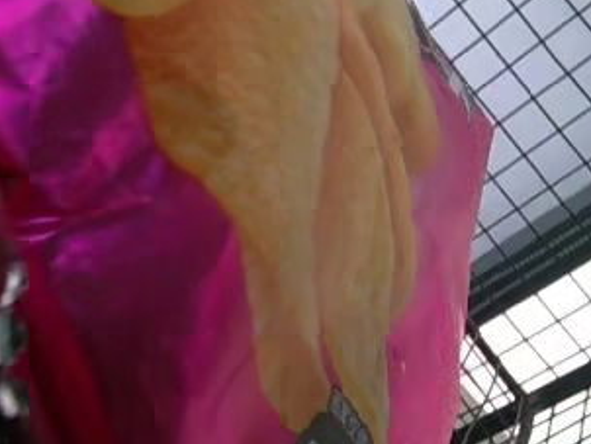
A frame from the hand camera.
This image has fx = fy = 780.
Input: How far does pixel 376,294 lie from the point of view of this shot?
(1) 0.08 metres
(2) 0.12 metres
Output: (2)
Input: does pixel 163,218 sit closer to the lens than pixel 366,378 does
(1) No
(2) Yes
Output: (2)
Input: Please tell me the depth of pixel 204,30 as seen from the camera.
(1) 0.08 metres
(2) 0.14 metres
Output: (1)
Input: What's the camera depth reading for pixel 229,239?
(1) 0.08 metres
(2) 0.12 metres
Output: (1)
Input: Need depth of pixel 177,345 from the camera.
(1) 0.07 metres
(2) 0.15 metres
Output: (1)
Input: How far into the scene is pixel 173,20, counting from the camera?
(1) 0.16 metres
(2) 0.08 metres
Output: (2)
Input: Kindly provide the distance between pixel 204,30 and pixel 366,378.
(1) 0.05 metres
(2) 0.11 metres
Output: (1)
